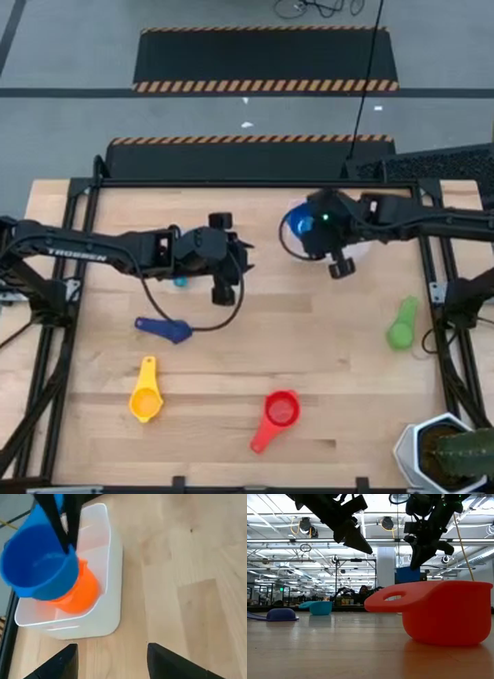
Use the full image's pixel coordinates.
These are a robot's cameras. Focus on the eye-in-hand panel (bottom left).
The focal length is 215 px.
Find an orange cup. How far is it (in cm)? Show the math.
Position in the image: (80, 593)
Endpoints: (64, 612), (92, 572)
Apparent span = √((92 − 64)² + (612 − 572)²) = 49 px
Physical span ≈ 7.6 cm
Distance = focal length × physical span / apparent span = 215 × 7.6 / 49 = 33.3 cm
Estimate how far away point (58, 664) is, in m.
0.078
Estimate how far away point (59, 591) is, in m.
0.216
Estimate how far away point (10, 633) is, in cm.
40.2
